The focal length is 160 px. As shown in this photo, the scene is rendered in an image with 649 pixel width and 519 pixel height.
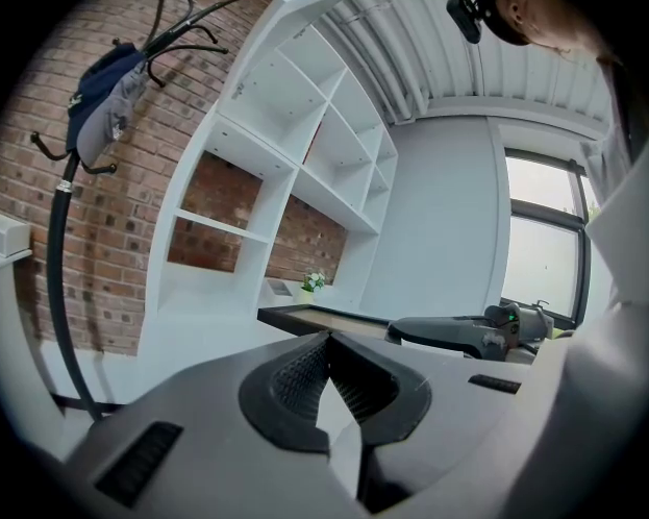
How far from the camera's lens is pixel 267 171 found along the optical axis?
1.744 ft

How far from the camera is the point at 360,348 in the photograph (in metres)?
0.08

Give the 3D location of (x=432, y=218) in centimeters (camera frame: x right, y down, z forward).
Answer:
(85.9, -32.8, 108.4)

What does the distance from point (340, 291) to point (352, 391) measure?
1.09 m

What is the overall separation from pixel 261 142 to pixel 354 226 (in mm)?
786

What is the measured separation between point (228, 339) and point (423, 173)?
67.67 inches

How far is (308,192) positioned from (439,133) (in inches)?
64.17

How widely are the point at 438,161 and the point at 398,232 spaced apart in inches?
31.80

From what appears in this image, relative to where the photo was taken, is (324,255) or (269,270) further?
(324,255)

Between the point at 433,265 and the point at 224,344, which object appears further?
the point at 433,265

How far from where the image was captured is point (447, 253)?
0.98 metres

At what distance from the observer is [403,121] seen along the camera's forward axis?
1224mm

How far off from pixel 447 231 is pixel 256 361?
136.7 centimetres

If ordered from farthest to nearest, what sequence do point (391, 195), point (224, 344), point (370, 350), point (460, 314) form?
point (391, 195), point (460, 314), point (224, 344), point (370, 350)

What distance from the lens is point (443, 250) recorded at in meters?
1.00

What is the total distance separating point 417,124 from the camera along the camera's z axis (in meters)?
1.29

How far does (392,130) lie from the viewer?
1467 mm

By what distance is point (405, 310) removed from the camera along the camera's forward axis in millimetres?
1083

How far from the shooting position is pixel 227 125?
11.64 inches

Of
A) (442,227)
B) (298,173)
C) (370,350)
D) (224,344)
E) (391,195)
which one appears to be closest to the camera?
(370,350)

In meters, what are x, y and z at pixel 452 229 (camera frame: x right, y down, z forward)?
(0.963, -0.224, 0.981)

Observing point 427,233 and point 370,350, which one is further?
point 427,233

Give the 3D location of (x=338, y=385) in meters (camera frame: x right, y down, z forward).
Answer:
(0.009, 0.088, 0.093)
